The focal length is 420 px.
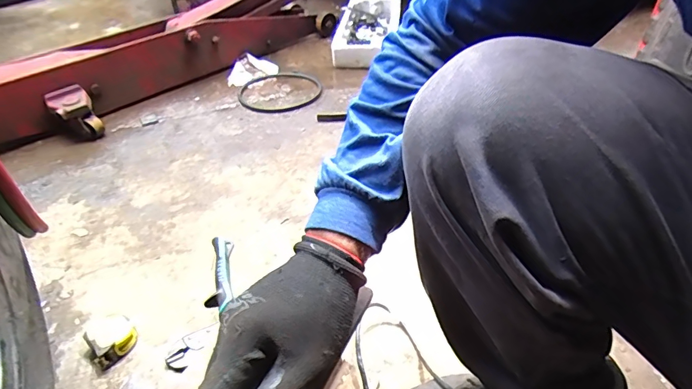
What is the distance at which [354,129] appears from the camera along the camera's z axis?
0.362 m

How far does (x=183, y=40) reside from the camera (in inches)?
56.43

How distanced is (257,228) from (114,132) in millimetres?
634

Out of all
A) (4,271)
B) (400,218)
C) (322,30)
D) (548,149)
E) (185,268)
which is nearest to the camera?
(548,149)

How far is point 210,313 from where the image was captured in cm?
74.1

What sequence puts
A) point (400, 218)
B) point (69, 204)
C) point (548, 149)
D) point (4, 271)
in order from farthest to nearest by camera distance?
point (69, 204)
point (4, 271)
point (400, 218)
point (548, 149)

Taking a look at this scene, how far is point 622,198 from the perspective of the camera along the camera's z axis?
0.243 metres

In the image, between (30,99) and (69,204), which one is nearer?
(69,204)

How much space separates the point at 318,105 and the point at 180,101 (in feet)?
1.508

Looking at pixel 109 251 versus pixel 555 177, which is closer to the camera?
pixel 555 177

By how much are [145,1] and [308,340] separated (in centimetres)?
277.1

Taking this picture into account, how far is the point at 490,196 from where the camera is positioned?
24.6cm

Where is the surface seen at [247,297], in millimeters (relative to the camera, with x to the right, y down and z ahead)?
(-72, 76, 308)

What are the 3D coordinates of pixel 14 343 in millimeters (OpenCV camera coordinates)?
(-395, 178, 502)

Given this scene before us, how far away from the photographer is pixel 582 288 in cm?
26.8

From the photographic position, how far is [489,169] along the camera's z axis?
0.247m

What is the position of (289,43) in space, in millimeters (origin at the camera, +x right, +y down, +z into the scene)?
(-237, -641, 1780)

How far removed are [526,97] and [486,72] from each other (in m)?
0.029

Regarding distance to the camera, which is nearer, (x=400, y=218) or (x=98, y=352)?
(x=400, y=218)

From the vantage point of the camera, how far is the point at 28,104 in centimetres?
110.7

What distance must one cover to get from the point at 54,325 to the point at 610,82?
86.5cm

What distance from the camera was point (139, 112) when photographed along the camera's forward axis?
1307mm

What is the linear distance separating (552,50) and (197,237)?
789 millimetres
